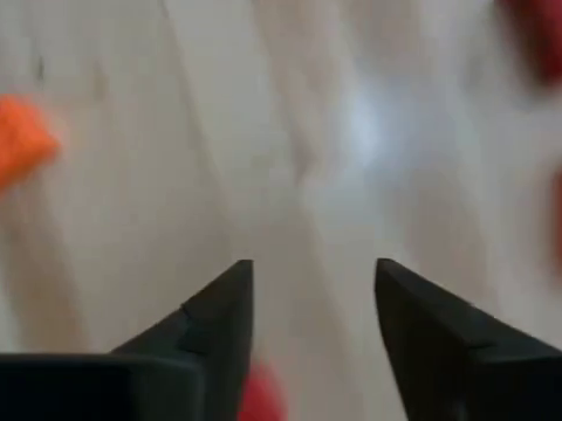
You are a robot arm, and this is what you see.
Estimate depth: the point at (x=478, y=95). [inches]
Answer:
7.6 inches
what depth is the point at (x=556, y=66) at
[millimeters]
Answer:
184 millimeters
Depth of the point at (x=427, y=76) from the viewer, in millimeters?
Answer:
195 millimeters
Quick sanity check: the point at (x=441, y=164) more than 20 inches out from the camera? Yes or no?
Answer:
No
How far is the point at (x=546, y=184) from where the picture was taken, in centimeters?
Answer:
19.3 centimeters
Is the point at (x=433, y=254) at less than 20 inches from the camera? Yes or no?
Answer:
Yes
